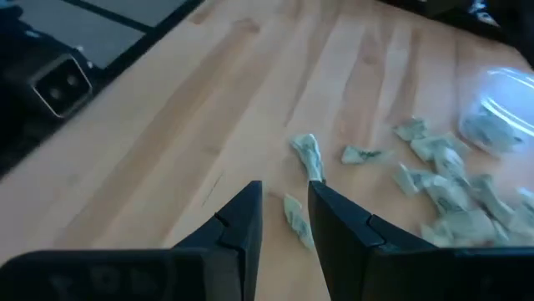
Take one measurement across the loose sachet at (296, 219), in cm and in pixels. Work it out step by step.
Physical span ≈ 4.8 cm
Edge pixels: (286, 194), (309, 249)
Span in pixels = √((309 − 286)² + (249 − 194)²) = 60 px
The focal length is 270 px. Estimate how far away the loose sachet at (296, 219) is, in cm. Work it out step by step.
Depth = focal length × physical span / span in pixels = 270 × 4.8 / 60 = 21.6 cm
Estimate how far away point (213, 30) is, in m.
0.357
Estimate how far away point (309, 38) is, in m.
0.377
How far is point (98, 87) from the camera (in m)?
0.275
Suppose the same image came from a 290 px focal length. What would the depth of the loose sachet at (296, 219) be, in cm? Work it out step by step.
Depth = focal length × physical span / span in pixels = 290 × 4.8 / 60 = 23.2 cm
